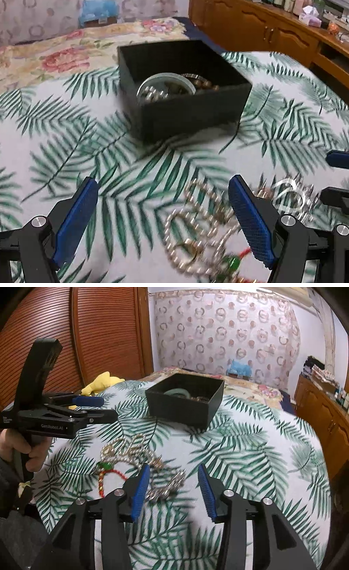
Is the green bead @ (229,264) or is pixel (40,4) the farther one from the camera?

Pixel (40,4).

Please estimate how far the green bead @ (229,264) lies from pixel (40,4).

84.3 inches.

Tell me the distance between the leaf-print cloth @ (28,148) and the black open box @ (191,111).

7.5 inches.

